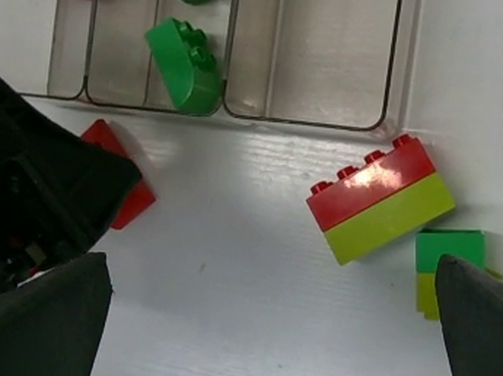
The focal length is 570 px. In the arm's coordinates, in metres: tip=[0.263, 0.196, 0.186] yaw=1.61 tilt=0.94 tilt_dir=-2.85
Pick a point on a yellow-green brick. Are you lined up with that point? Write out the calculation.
Yellow-green brick: pixel (423, 200)
Going straight down, the gripper lands at: (374, 241)
Offset right in the picture: about 0.023 m
Offset up in the picture: about 0.020 m
Picture right, in the arm's axes = (cos(yaw), sin(yaw)) = (cos(1.61), sin(1.61)) = (-0.039, 0.999)
Picture up, in the arm's axes = (-sin(yaw), cos(yaw)) = (-0.999, -0.039)
Move = offset right * picture right + offset up * picture up = 0.023 * (-0.039, 0.999) + 0.020 * (-0.999, -0.039) = (-0.021, 0.022) m
New position = tip + move = (0.263, 0.196) + (-0.021, 0.022) = (0.242, 0.218) m
Length of the move = sqrt((-0.021)^2 + 0.022^2) = 0.030 m
Lined up (within 0.02 m)? 0.030 >= 0.02, so no
